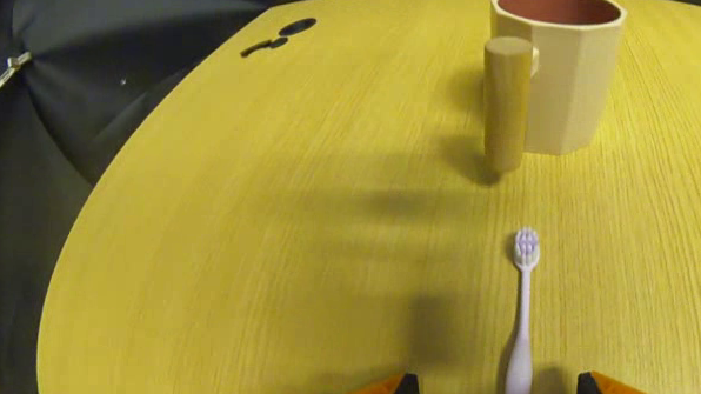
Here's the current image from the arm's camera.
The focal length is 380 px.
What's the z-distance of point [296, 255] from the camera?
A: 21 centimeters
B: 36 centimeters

A

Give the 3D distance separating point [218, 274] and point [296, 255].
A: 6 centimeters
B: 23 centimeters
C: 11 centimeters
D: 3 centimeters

A

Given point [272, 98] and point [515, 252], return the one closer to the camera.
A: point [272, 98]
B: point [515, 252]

B

